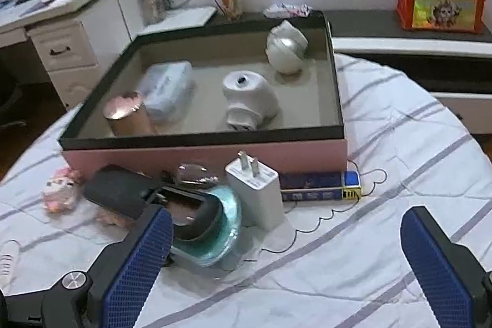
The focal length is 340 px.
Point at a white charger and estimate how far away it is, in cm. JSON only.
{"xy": [255, 193], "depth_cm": 24.1}
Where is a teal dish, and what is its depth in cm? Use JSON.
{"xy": [212, 230], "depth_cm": 22.2}
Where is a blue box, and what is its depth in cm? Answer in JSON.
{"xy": [319, 185], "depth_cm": 27.8}
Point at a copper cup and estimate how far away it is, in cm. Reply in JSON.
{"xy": [126, 115], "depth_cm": 31.4}
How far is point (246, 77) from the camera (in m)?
0.333
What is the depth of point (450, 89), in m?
1.107
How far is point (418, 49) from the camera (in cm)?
107.7
